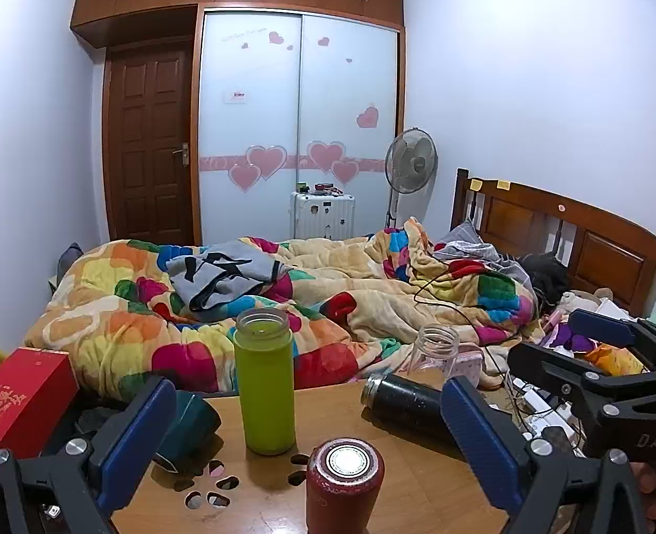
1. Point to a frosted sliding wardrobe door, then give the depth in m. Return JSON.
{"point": [236, 96], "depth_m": 1.9}
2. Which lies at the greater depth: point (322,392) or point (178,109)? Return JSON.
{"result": "point (178,109)"}
